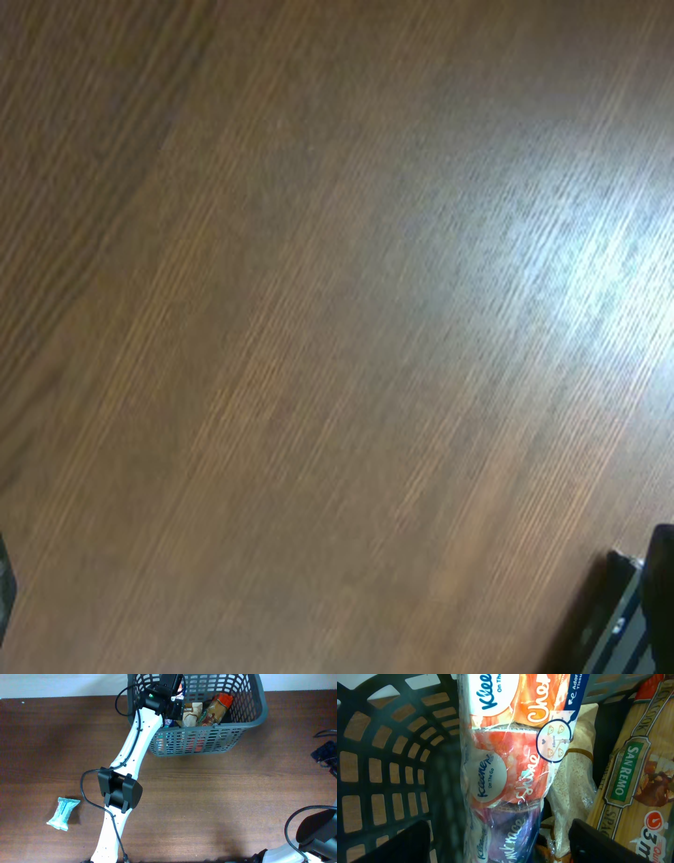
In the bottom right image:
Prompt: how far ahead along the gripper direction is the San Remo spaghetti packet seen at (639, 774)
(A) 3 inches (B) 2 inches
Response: A

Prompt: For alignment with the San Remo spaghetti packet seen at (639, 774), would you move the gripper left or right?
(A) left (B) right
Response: B

